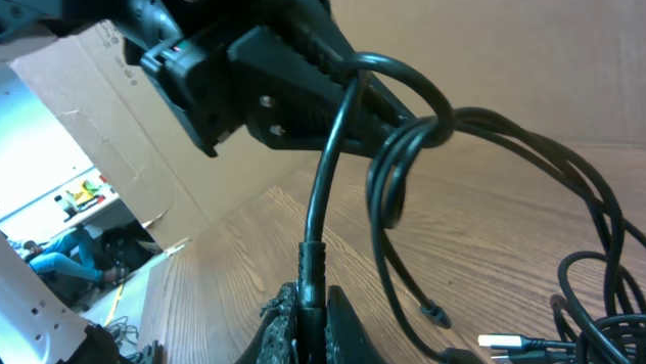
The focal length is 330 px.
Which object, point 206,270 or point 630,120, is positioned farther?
point 206,270

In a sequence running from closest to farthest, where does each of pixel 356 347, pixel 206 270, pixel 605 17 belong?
pixel 356 347 → pixel 605 17 → pixel 206 270

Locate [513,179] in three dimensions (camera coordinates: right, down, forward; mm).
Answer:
(301, -4, 523)

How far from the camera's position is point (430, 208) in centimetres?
55.8

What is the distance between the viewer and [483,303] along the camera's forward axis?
370mm

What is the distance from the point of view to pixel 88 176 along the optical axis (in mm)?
3351

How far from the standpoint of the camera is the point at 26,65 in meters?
0.746

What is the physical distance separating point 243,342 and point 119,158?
0.626 meters

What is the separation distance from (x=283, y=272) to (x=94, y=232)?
138.89 inches

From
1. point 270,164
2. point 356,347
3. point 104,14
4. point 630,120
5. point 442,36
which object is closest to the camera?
point 356,347

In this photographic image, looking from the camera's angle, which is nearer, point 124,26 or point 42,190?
point 124,26

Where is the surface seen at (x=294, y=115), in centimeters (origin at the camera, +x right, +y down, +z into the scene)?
(-1.3, -3.2, 15.8)

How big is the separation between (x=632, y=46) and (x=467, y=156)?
28.1cm

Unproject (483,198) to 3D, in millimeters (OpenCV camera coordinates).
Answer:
(250, 26, 516)

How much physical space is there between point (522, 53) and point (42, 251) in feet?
13.286

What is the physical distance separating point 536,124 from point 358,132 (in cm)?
57.6

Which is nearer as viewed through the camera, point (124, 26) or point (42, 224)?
point (124, 26)

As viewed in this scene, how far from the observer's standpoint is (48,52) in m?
0.756

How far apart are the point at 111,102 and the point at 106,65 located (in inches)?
3.48

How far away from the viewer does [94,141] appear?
32.63 inches

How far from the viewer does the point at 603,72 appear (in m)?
0.449

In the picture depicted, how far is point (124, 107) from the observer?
83.9cm

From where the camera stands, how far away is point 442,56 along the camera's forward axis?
26.86 inches
